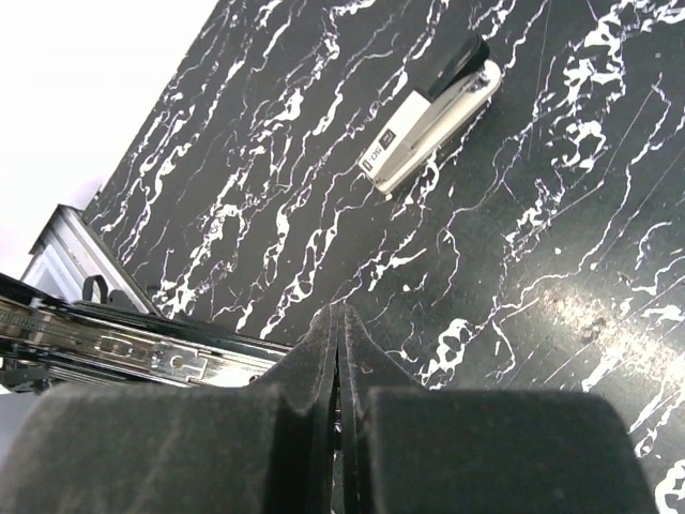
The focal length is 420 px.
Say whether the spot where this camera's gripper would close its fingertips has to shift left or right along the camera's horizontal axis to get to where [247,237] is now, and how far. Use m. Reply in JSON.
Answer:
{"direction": "left", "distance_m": 0.106}

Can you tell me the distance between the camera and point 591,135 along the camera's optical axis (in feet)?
1.095

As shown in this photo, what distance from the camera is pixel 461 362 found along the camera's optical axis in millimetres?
341

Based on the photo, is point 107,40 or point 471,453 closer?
point 471,453

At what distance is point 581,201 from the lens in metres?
0.327

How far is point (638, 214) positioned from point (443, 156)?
0.530 ft

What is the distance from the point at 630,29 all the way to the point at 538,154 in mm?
122

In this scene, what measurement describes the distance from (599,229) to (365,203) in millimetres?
201

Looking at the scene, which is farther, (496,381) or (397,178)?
(397,178)

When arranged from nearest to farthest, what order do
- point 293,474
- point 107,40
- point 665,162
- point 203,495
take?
point 203,495
point 293,474
point 665,162
point 107,40

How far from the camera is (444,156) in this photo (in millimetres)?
387

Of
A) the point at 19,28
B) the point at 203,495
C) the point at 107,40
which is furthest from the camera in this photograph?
the point at 107,40

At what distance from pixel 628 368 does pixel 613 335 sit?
0.078 feet

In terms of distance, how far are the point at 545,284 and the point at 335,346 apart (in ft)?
0.894

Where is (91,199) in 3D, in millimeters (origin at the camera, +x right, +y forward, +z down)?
(-385, 637, -94)

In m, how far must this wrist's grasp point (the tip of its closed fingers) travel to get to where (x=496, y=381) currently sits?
0.227

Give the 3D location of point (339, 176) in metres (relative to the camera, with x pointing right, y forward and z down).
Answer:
(-0.003, 0.435, -0.088)

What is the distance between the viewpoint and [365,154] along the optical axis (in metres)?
0.383

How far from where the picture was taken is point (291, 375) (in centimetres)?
8.6

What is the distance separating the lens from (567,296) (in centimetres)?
31.7

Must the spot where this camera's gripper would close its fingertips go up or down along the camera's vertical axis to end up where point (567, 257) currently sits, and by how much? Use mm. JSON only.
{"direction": "up", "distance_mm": 23}

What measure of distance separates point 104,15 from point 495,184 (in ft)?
1.782

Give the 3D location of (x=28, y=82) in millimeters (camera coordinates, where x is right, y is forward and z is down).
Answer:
(-402, 530, -228)

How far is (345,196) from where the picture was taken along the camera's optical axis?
16.79 inches

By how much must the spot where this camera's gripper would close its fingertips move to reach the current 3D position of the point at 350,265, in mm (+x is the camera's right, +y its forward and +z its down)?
(9, 257, -16)

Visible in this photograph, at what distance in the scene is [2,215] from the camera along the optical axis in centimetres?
60.3

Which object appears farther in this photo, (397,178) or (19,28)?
(19,28)
